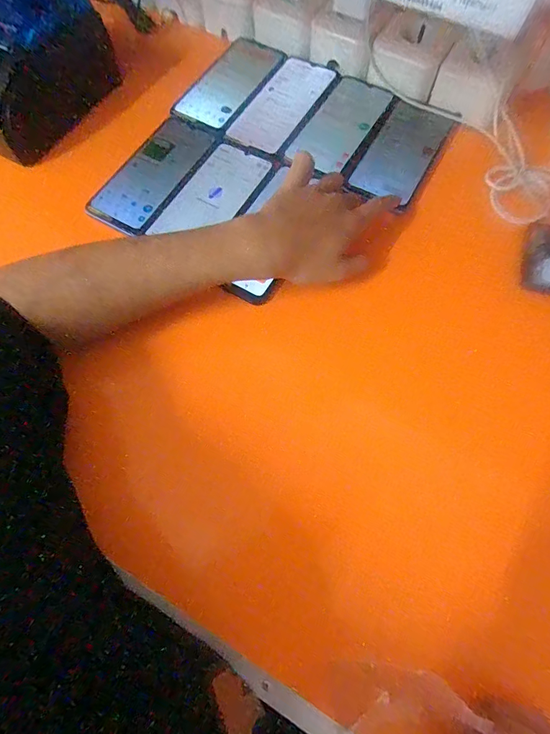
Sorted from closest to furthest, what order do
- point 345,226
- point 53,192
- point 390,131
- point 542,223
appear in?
point 345,226, point 542,223, point 390,131, point 53,192

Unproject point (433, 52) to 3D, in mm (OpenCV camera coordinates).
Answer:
(177, -350, 439)

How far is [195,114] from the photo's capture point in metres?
0.471

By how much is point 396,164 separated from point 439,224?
0.086 meters

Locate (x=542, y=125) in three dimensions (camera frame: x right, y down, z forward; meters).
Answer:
(0.312, -0.282, 0.460)

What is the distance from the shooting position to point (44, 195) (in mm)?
503

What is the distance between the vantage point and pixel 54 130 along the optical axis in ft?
1.561

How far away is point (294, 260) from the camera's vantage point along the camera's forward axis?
351 mm

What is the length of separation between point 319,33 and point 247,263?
350mm

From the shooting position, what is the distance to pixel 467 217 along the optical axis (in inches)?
16.34

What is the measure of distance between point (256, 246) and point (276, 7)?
368mm

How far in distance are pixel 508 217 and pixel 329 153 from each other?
203mm

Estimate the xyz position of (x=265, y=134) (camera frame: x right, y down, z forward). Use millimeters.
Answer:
(-11, -271, 459)

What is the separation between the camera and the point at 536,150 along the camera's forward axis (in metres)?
0.467

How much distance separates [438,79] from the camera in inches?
17.66

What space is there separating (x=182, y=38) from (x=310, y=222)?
408mm

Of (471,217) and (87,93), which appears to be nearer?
(471,217)

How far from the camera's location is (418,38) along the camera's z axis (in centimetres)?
43.8

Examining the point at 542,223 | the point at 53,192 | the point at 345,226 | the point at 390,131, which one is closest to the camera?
the point at 345,226

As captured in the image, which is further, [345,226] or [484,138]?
[484,138]

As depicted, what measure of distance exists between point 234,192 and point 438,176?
0.732 feet

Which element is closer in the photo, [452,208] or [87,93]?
[452,208]

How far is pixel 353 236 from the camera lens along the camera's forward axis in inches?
14.22
